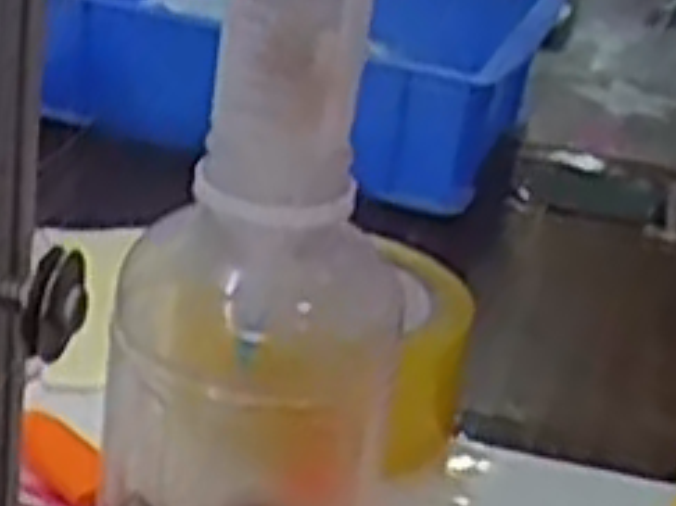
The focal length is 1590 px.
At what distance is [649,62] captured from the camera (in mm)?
961

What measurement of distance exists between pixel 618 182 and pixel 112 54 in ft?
0.84

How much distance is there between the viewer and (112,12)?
2.460ft

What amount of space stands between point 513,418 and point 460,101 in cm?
17.3

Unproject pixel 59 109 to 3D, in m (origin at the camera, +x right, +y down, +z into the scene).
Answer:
(-0.135, -0.070, 0.769)

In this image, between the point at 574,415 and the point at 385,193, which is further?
the point at 385,193

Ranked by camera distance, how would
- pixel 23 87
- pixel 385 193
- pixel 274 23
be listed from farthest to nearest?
pixel 385 193 → pixel 274 23 → pixel 23 87

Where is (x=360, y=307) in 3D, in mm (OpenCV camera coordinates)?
(6, 14, 418)

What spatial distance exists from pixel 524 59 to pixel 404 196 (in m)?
0.15

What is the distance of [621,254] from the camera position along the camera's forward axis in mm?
753

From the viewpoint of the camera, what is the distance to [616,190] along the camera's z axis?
2.600 feet

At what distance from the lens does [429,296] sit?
0.57 metres

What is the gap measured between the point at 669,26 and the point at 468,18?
21.2cm

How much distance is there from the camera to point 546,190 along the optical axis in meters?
0.80

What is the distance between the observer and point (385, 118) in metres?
0.74

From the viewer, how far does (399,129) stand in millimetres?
740

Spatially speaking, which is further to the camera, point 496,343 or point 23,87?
point 496,343

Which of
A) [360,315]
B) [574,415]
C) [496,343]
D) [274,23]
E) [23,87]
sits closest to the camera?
[23,87]

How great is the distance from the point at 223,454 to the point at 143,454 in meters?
0.02

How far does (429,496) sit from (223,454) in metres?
0.12

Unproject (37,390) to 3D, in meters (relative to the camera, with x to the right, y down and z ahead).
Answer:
(-0.109, 0.050, 0.571)

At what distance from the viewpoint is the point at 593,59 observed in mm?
962
